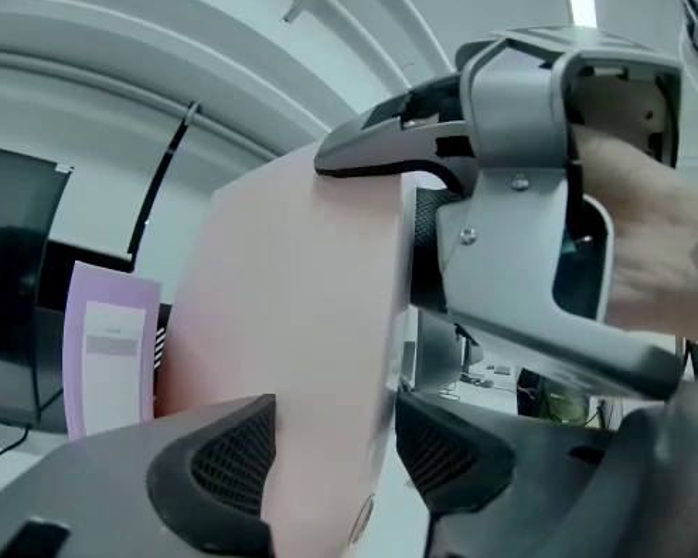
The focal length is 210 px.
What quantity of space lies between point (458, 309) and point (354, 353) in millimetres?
45

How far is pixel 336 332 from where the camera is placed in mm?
87

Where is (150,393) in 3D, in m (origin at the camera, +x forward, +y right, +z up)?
(0.063, -0.086, -0.049)

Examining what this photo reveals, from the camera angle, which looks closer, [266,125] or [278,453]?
[278,453]

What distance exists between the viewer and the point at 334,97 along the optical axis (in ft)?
2.591

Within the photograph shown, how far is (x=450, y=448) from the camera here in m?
0.051

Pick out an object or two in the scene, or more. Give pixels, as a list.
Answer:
- purple folder (108, 356)

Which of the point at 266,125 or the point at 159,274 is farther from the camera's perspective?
the point at 266,125

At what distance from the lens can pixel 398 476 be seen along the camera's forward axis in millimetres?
337

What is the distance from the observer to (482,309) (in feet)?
0.148

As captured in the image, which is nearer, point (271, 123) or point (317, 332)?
point (317, 332)

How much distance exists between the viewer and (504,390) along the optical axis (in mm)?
996

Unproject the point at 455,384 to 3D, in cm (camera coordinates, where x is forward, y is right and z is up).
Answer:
(108.9, 62.2, -60.2)

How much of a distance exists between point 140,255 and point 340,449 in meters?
0.768

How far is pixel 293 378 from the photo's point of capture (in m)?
0.088

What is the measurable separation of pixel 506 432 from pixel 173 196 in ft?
2.891

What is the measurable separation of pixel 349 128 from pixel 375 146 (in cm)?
2.3

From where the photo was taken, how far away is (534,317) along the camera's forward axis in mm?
37
